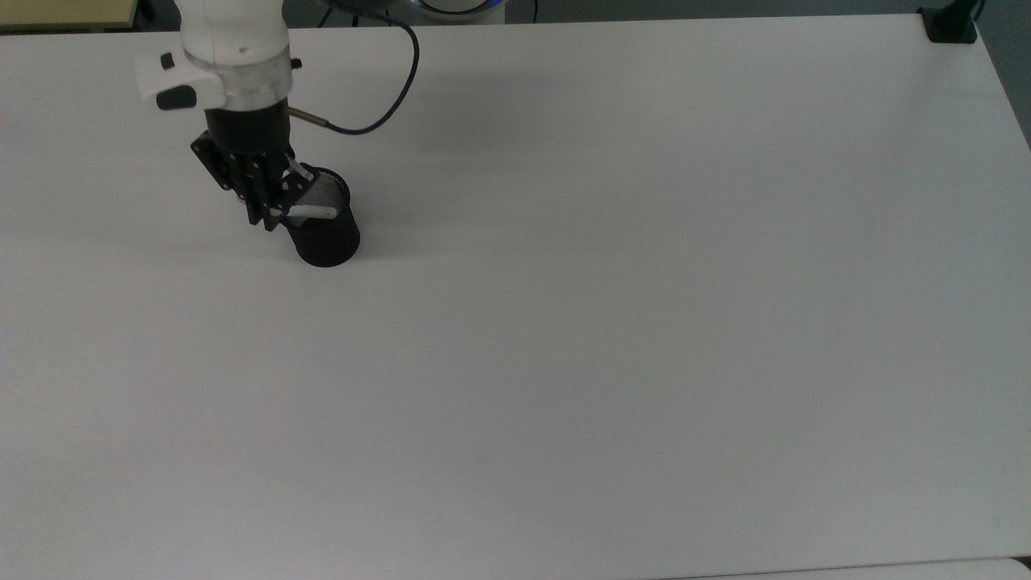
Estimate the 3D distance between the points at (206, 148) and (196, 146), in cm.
1.0
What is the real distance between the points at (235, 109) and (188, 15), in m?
0.084
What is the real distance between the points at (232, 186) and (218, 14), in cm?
23.5
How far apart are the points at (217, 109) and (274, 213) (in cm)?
14.7
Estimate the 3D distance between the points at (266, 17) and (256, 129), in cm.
11.2
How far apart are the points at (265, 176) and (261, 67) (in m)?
0.141
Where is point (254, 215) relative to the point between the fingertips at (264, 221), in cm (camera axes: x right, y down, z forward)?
-0.6, -0.6, -1.3
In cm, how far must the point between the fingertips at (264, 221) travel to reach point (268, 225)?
1.8
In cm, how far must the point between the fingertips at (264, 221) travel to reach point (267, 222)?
2.2
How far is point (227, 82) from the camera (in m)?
0.598
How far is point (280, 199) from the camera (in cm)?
73.1
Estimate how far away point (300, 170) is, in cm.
70.9
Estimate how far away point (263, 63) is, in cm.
59.7
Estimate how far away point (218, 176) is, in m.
0.742
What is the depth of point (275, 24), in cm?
58.9
